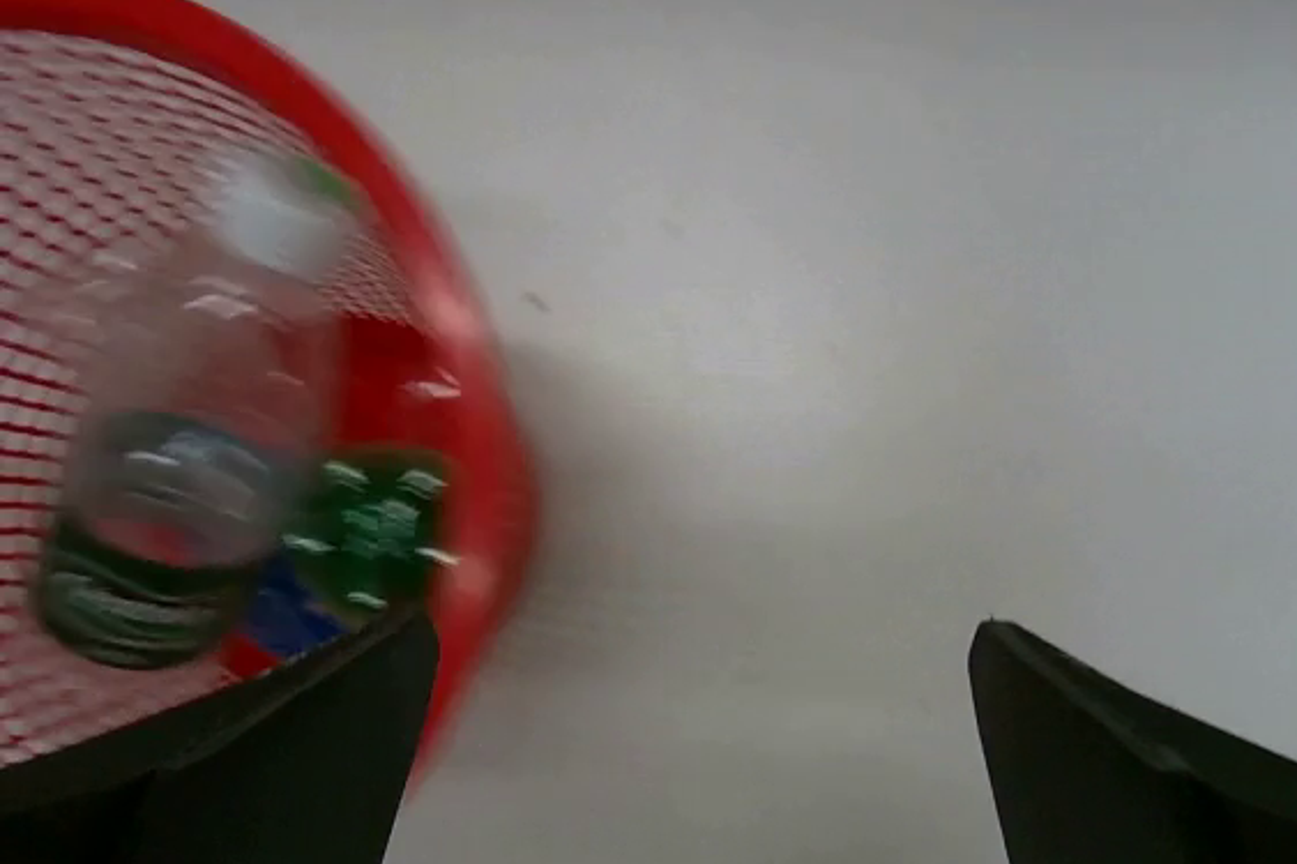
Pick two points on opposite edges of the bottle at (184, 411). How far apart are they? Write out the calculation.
True size ≈ 14.8 cm
Endpoints: (170, 665), (195, 230)
Size in the image = √((195 - 170)² + (665 - 230)²) = 436 px
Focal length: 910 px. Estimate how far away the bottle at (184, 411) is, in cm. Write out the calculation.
Depth = focal length · true size / size in the image = 910 · 14.8 / 436 = 30.9 cm
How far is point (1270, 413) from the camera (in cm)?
43.7
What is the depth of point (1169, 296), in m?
0.439
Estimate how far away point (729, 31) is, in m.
0.442
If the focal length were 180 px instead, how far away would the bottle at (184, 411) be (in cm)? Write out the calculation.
Depth = focal length · true size / size in the image = 180 · 14.8 / 436 = 6.1 cm
